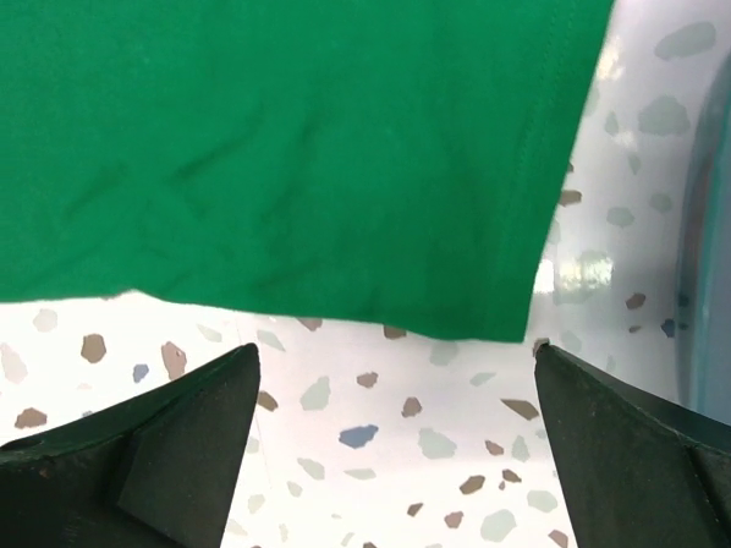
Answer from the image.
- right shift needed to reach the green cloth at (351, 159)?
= no
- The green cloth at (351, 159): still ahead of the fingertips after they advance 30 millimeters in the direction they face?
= yes
